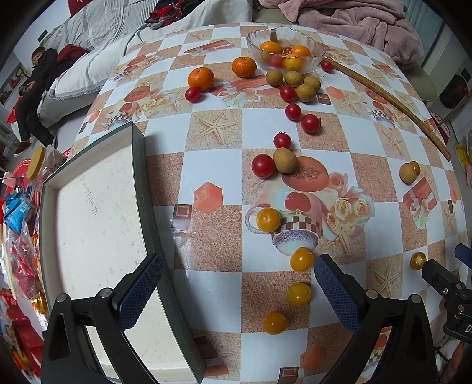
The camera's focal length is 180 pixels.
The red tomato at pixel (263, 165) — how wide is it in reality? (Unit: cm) About 2.3cm
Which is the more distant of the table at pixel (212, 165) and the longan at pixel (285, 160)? The table
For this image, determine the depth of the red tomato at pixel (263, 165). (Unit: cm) About 16.6cm
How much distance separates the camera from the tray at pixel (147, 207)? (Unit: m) About 0.167m
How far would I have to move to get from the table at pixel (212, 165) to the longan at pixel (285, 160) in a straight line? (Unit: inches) About 3.0in
